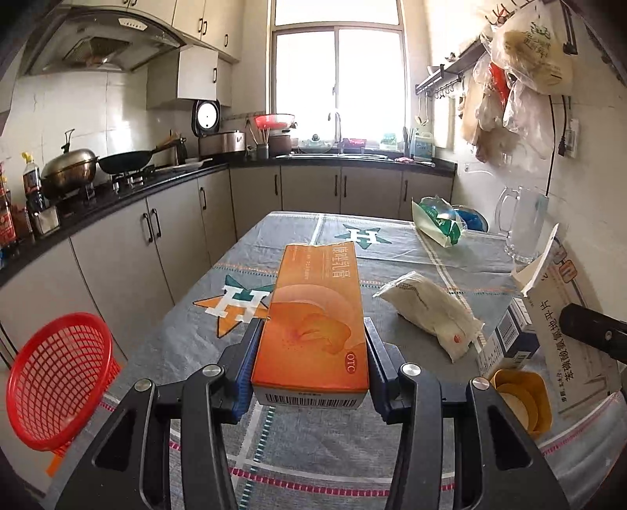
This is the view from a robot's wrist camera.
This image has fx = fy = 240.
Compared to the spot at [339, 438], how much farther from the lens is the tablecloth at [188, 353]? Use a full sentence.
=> How much farther the tablecloth at [188, 353] is than the spot at [339, 438] from the camera: 57 mm.
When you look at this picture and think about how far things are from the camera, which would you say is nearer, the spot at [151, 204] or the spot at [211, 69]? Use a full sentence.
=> Out of the spot at [151, 204] and the spot at [211, 69], closest to the camera is the spot at [151, 204].
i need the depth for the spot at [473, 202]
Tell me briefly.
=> The depth of the spot at [473, 202] is 996 mm.
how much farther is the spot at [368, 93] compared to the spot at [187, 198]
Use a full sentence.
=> Behind the spot at [187, 198], at a greater camera distance, sits the spot at [368, 93], by 507 mm.
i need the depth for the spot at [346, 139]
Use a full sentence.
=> The spot at [346, 139] lies at roughly 1692 mm from the camera.
